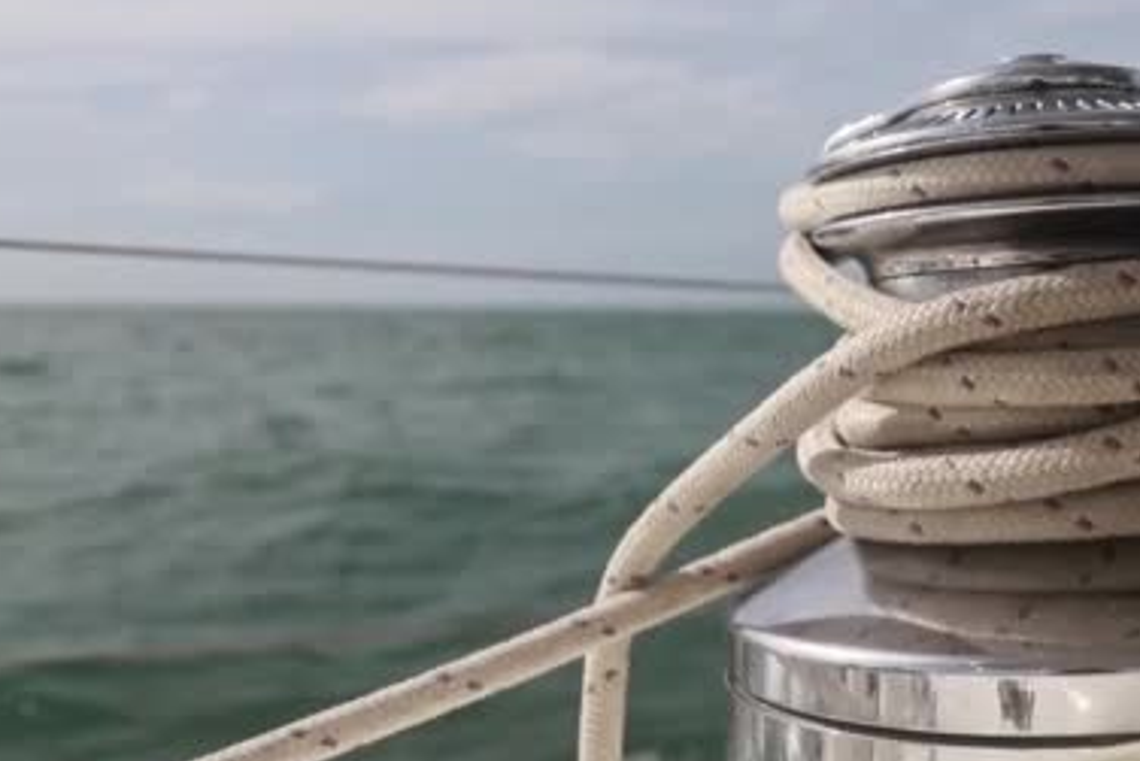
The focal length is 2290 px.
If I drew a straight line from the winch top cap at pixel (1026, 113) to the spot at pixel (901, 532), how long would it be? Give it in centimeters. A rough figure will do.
roughly 11 cm
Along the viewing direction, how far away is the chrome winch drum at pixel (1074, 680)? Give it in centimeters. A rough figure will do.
roughly 54 cm
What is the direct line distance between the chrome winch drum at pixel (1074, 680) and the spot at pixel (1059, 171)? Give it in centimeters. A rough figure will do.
roughly 13 cm
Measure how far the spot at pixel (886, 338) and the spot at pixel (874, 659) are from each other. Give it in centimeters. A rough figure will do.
roughly 8 cm
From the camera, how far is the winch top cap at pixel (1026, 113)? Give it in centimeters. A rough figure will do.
roughly 58 cm
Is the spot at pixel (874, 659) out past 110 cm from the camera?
no
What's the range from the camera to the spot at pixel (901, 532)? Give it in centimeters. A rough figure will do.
roughly 59 cm
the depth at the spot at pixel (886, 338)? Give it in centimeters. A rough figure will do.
roughly 57 cm
